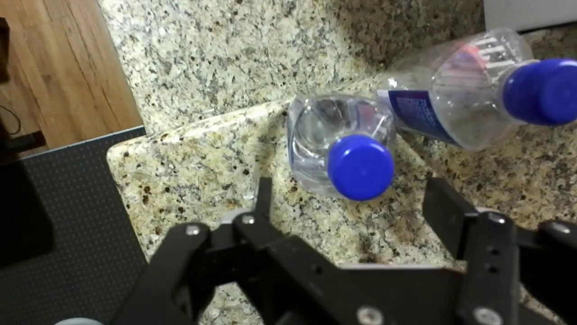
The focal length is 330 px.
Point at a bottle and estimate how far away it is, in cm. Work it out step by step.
Location: (469, 88)
Opposite edges: (465, 38), (496, 141)
Span in pixels = √((496 − 465)² + (141 − 38)²) = 108 px
Actual span ≈ 6.2 cm
Depth = focal length × actual span ÷ span in pixels = 330 × 6.2 ÷ 108 = 18.9 cm
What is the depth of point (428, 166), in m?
0.336
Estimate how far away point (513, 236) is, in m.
0.109
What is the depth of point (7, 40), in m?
1.115
